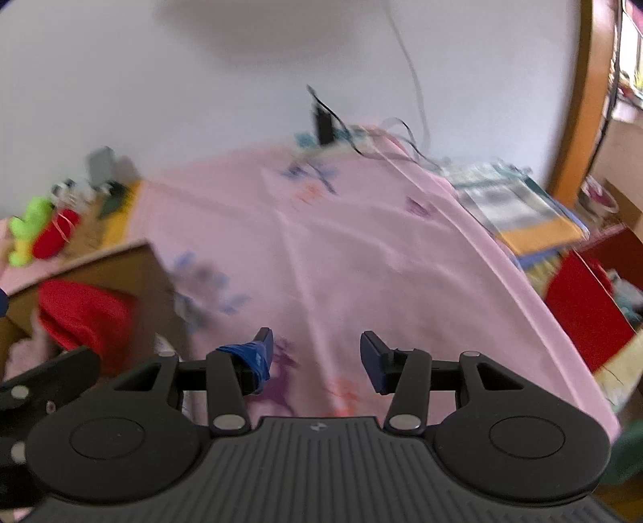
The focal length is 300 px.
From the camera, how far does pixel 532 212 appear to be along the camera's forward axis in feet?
1.860

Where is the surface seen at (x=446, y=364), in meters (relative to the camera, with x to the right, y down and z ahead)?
(0.044, 0.035, 0.094)

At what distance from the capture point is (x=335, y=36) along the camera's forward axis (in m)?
0.510

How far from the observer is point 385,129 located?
669 mm

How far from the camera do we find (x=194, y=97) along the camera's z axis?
525 mm

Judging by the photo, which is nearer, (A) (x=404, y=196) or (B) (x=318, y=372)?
(B) (x=318, y=372)

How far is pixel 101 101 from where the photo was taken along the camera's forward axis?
17.57 inches

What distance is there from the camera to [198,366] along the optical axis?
91 millimetres

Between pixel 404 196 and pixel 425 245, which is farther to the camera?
pixel 404 196

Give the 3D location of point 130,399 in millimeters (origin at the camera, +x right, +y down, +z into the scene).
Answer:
(-50, 35, 61)

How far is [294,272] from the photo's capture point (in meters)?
0.375

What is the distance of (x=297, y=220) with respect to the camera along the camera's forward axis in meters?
0.448

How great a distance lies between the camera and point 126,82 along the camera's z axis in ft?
1.457

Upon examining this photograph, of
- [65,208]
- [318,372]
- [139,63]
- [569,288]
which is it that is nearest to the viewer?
[318,372]

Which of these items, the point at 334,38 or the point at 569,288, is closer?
the point at 569,288

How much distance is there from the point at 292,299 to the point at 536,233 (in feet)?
1.753

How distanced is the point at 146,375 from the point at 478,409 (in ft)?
0.313

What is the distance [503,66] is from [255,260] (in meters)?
0.889

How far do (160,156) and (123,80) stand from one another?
0.689 ft

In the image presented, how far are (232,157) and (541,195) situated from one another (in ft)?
2.527

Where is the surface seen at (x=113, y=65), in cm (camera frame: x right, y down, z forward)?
(-43.1, -41.3, 40.4)

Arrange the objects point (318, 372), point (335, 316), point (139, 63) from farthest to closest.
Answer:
point (139, 63) > point (335, 316) > point (318, 372)

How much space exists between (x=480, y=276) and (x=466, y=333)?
8.9cm
